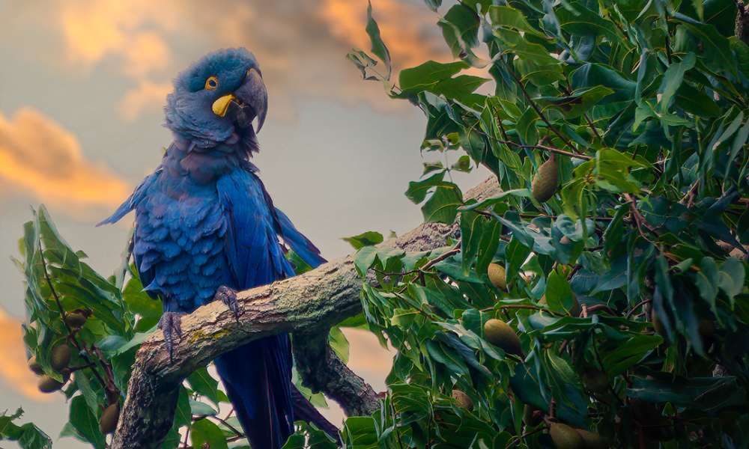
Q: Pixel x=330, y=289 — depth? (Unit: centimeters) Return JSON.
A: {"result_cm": 154.5}
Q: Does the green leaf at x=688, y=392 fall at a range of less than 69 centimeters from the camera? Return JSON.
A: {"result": false}
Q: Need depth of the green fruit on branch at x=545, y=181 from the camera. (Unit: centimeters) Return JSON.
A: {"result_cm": 110.5}
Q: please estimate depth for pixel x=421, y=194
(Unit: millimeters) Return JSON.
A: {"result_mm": 1240}
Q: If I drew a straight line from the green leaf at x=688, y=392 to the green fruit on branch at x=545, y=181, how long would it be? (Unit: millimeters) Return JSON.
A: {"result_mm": 269}
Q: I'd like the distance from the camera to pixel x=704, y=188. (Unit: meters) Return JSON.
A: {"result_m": 1.111}
